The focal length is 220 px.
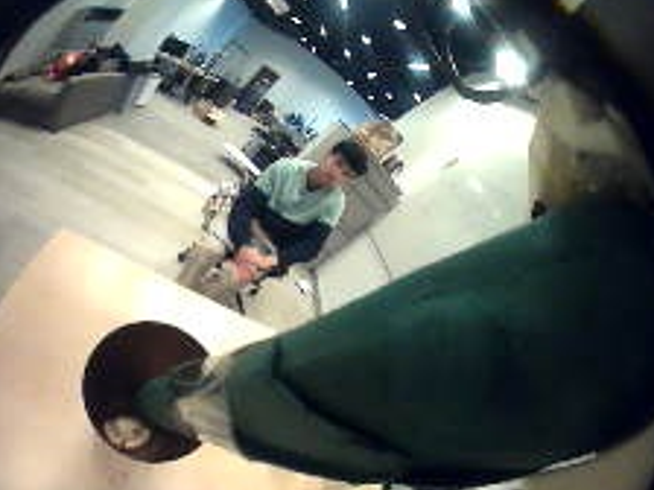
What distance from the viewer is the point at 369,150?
6.964 ft

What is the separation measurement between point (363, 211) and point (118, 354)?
2.42 m

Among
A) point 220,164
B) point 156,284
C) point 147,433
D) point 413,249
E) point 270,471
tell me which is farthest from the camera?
point 220,164

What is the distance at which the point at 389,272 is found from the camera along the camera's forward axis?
190.4 centimetres

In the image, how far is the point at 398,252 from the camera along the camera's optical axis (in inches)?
78.19

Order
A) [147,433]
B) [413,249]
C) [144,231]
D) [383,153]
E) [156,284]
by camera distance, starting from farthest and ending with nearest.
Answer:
[383,153] > [413,249] > [144,231] > [156,284] > [147,433]

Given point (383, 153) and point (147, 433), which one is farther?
point (383, 153)

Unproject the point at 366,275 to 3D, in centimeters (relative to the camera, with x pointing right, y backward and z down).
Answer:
(37.0, -206.5, 27.2)

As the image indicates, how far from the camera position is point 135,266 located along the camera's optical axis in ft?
1.26

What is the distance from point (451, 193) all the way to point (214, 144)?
3.59 m

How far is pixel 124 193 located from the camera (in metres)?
1.32

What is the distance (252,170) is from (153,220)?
2.05 metres

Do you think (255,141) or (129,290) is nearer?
(129,290)

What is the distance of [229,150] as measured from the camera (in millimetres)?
3283

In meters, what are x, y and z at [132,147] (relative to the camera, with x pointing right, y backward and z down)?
(-1.900, -1.776, -1.248)

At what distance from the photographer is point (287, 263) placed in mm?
1120

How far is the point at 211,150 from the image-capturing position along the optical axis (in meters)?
3.27

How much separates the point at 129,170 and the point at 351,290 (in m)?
2.34

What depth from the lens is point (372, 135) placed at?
2.09 metres

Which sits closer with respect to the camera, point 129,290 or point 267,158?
point 129,290

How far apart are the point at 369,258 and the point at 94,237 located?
7.260 ft

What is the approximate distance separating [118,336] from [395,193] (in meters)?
2.46

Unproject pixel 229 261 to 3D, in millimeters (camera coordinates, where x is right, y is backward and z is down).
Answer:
(-452, -970, 56)
